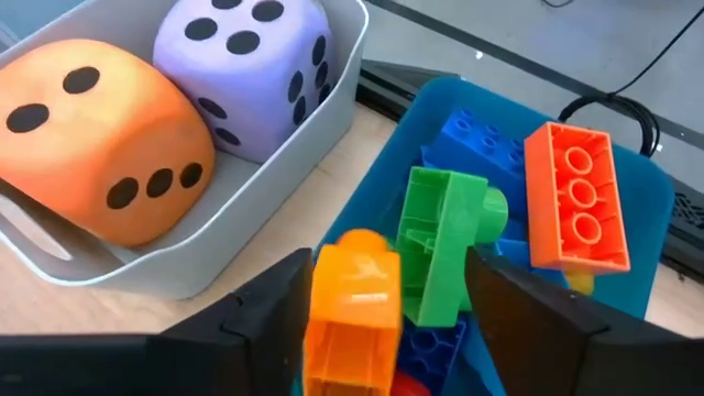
### With the camera as the reference point, is the blue bin at (650,209) closer or farther than the orange brick at (354,308)?
farther

### Is the green brick at (447,244) past the 50 millimeters mark from the gripper's fingertips when measured in a straight line?
no

### To land on the orange-red brick at (573,198), should the orange brick at (354,308) move up or down on screen?
up

### Is the blue bin at (650,209) found to the left or right of the orange brick at (354,308) in this wrist-cam image?
right

